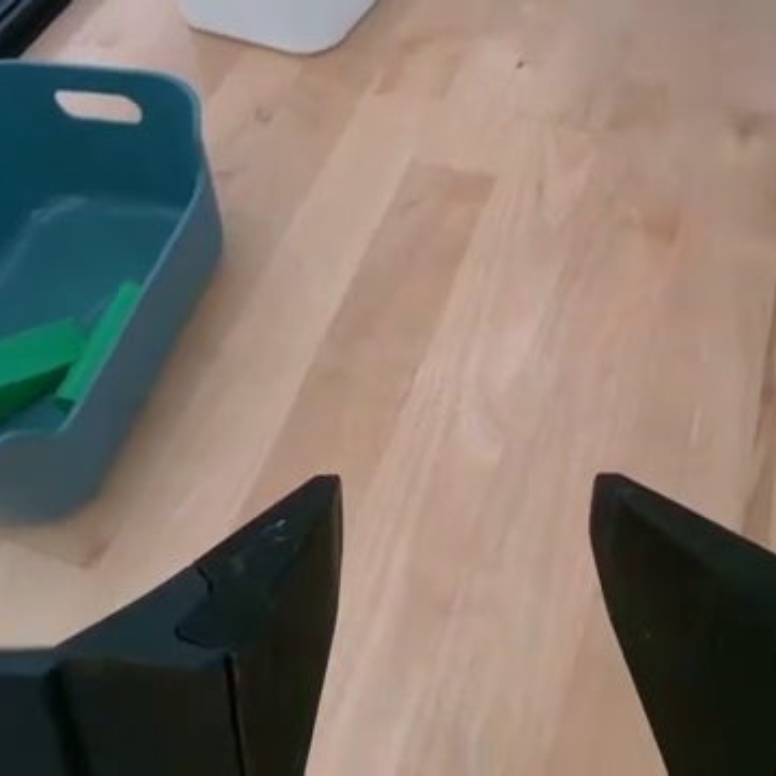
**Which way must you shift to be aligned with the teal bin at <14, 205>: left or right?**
The answer is left.

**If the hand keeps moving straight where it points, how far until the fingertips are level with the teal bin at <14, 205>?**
279 mm or so.

